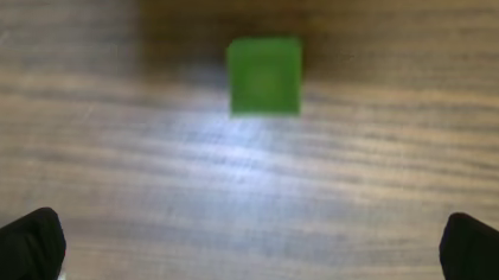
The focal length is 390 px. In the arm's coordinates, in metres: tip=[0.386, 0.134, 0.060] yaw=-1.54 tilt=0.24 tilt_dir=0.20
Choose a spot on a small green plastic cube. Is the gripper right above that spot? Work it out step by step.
Small green plastic cube: at (266, 75)
Where the gripper would land: (259, 135)
Offset right in the image: about 0.002 m
Offset up in the image: about 0.032 m
Image right, in the arm's axes = (cos(yaw), sin(yaw)) = (cos(-1.54), sin(-1.54)) = (0.031, -1.000)
Image up, in the arm's axes = (-sin(yaw), cos(yaw)) = (1.000, 0.031)
Move = offset right * image right + offset up * image up = 0.002 * (0.031, -1.000) + 0.032 * (1.000, 0.031) = (0.032, -0.001) m
Goal = tip + move = (0.386, 0.134) + (0.032, -0.001) = (0.418, 0.133) m
Distance to move = sqrt(0.032^2 + (-0.001)^2) = 0.032 m
Lined up (within 0.02 m)? 0.032 >= 0.02, so no
